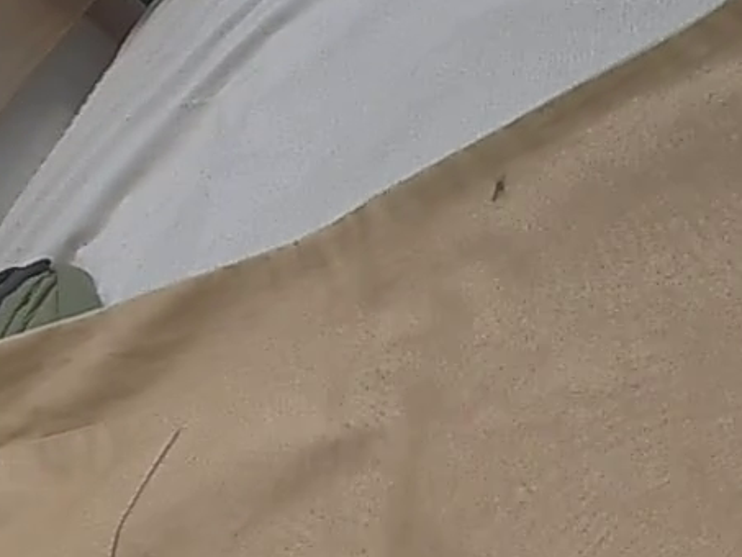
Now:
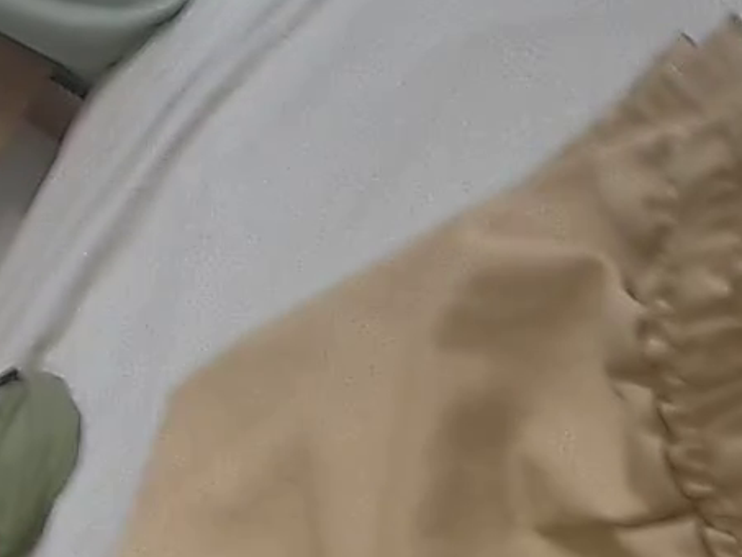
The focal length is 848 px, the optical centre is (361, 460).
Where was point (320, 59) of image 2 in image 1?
[364, 12]
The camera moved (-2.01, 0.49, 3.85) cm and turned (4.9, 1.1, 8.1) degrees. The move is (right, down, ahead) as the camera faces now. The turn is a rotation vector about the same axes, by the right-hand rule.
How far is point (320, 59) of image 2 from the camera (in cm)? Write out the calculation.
Same point in image 1: (364, 12)
Lens distortion: too large to triangulate
Depth ~ 47.5 cm
